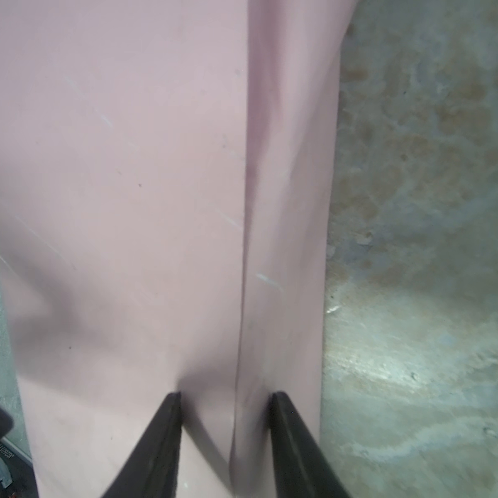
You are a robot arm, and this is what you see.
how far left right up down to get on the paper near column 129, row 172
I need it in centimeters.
About 3cm to the left and 7cm up.
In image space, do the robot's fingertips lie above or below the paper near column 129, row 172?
The robot's fingertips appear below the paper near column 129, row 172 in the image.
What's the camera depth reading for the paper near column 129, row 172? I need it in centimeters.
Its depth is about 8cm.
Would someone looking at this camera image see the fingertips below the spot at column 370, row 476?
No.
